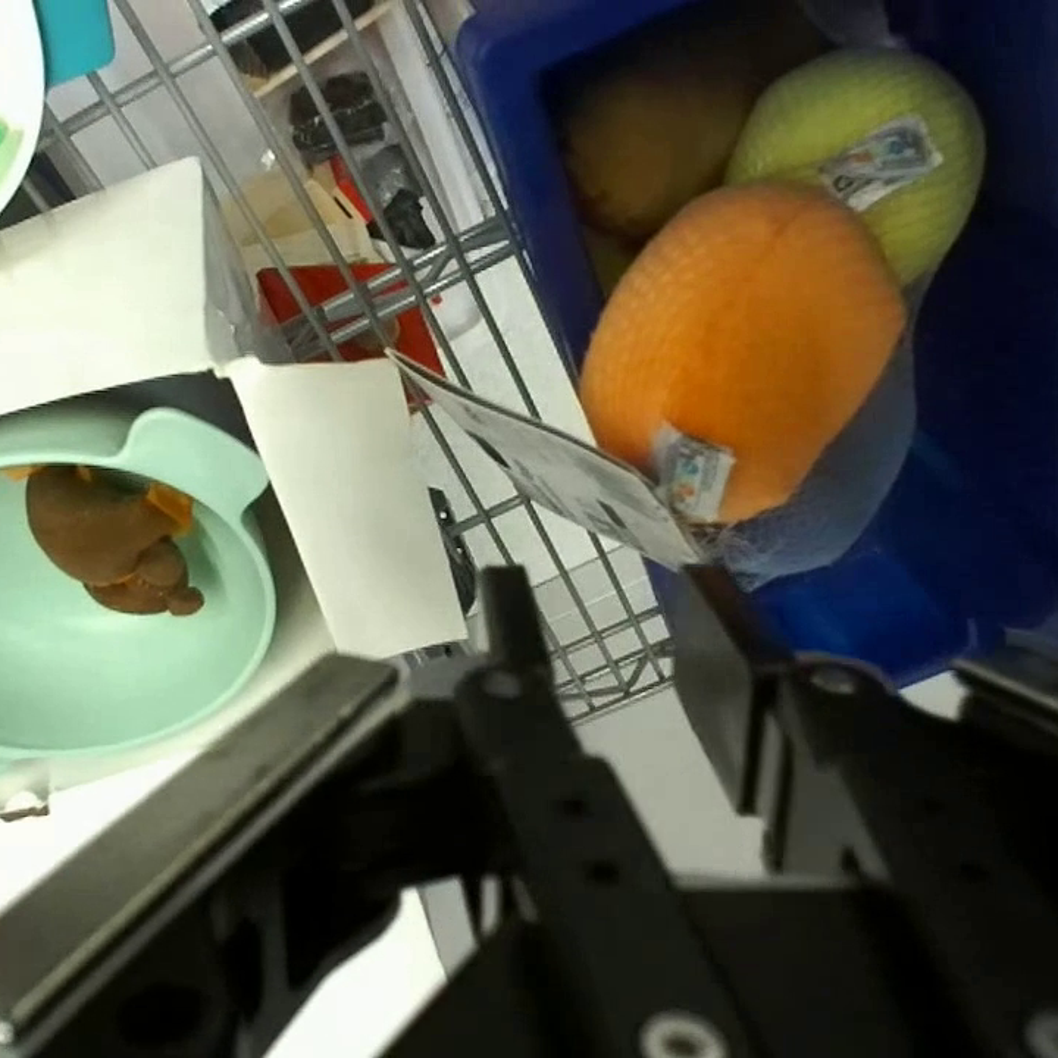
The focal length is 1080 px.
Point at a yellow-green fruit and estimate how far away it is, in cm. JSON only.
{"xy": [886, 110], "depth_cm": 25.0}
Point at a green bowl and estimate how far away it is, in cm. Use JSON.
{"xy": [3, 676], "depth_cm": 33.9}
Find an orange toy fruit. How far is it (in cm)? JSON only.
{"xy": [741, 351], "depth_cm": 22.1}
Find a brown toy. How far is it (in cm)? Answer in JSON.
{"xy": [99, 535], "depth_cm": 29.8}
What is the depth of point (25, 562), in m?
0.332
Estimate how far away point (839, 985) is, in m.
0.081
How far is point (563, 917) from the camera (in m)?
0.081
